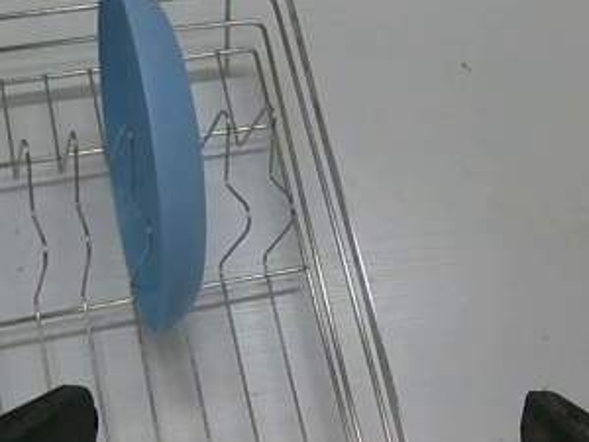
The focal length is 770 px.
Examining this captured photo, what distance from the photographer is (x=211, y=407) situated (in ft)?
1.662

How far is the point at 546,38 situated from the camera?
0.643 m

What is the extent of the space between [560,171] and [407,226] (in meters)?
0.134

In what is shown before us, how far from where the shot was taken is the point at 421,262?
56.0 centimetres

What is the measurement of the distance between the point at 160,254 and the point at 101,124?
215 mm

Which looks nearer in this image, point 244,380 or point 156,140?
point 156,140

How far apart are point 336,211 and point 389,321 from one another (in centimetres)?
9.0

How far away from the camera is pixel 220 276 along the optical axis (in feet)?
1.772

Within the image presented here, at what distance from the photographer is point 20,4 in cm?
60.2

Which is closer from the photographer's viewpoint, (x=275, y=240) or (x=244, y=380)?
(x=244, y=380)

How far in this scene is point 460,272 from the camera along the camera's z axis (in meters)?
0.560

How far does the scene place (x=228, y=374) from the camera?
20.31 inches

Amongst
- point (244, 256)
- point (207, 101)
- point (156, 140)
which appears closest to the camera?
point (156, 140)

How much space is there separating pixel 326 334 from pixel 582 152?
255 mm

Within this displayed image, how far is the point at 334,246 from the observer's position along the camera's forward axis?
21.98 inches

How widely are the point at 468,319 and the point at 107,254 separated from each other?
0.848ft

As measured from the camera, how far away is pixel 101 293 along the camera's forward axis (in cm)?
52.7

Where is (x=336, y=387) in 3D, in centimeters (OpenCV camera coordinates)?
(2.9, 11.5, 51.9)

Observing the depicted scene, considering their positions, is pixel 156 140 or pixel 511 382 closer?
pixel 156 140

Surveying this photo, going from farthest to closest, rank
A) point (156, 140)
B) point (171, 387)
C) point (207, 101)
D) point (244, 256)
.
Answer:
1. point (207, 101)
2. point (244, 256)
3. point (171, 387)
4. point (156, 140)

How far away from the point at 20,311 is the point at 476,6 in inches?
16.72

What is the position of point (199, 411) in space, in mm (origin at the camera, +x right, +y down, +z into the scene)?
(-63, 127, 505)

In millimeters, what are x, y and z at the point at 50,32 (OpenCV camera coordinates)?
(-179, -136, 596)
